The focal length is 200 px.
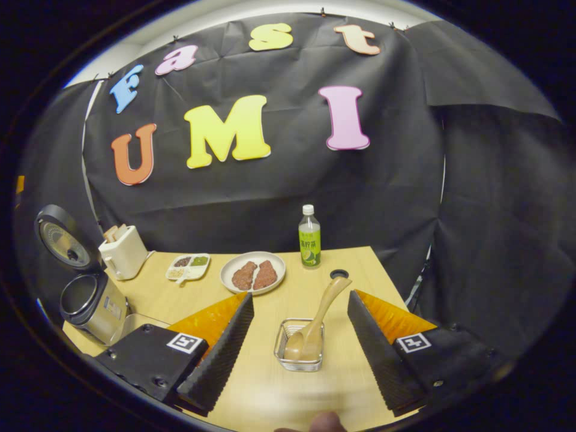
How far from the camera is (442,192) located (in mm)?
661

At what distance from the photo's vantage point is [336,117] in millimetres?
618

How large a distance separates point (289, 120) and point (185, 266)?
0.709 m

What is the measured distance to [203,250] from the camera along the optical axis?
31.78 inches

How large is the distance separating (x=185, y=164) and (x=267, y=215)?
0.426 m

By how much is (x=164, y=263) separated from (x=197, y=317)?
71.8cm

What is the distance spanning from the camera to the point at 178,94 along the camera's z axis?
0.572 meters

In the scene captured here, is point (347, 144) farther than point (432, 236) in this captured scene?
No

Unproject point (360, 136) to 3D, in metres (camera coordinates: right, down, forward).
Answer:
(0.269, -0.344, 0.635)

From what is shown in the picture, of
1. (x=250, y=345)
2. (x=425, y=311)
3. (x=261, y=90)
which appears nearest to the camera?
(x=250, y=345)

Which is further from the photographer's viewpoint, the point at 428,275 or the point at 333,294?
the point at 428,275

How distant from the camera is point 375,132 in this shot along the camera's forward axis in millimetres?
625

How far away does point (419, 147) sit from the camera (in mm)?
619

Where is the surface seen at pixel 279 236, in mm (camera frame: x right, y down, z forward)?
(-33, 93, 779)

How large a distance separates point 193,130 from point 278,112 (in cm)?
35.0

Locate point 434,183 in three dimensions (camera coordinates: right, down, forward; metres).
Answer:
(0.639, -0.169, 0.658)

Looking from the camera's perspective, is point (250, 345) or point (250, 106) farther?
point (250, 106)

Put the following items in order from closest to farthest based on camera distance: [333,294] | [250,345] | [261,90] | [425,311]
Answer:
[333,294]
[250,345]
[261,90]
[425,311]

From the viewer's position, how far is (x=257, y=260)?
0.615 m

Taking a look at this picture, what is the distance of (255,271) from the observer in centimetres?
56.6

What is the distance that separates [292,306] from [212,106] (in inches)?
33.01

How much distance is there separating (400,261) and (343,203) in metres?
0.460

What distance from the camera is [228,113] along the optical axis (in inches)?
24.85
